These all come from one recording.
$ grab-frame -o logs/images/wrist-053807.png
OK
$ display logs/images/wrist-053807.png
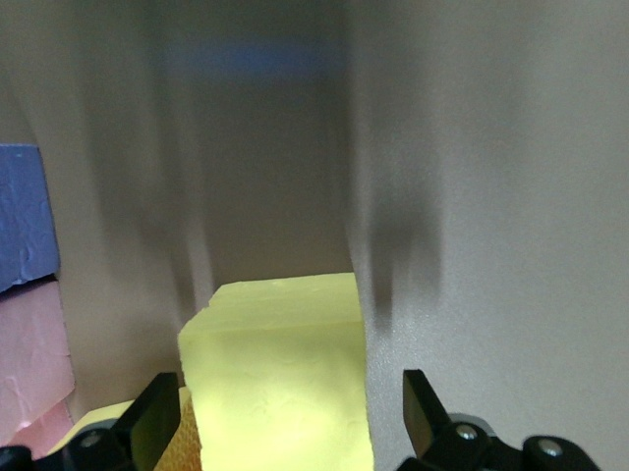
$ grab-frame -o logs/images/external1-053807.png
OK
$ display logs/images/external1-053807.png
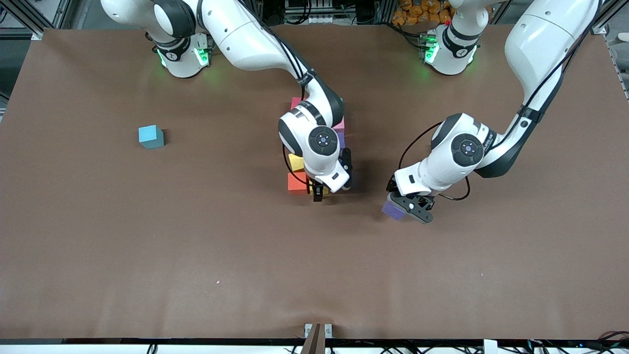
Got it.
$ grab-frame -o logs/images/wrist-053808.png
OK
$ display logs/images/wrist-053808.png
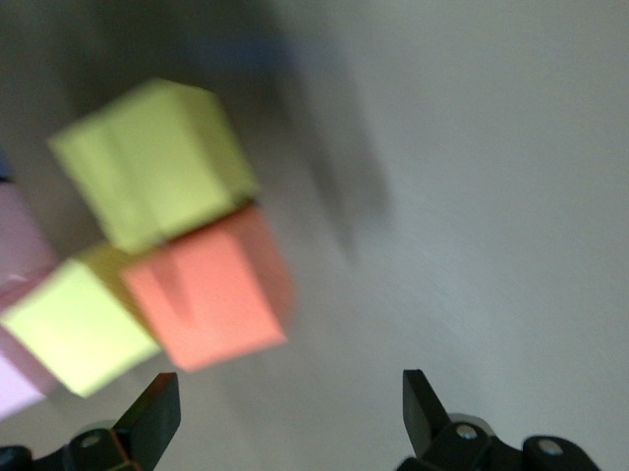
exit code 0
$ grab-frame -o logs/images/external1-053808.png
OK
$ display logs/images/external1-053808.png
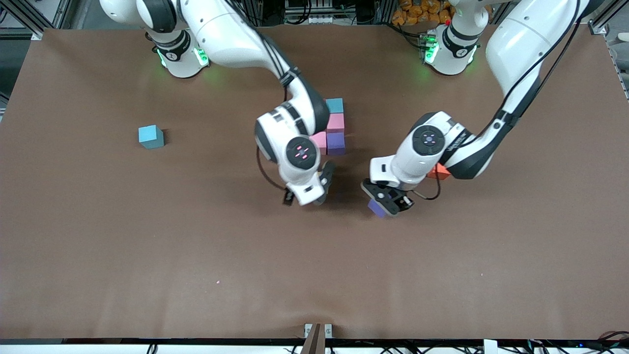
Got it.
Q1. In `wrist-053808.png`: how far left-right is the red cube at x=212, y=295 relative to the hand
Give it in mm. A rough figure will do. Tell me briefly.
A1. About 37 millimetres to the left, I think.

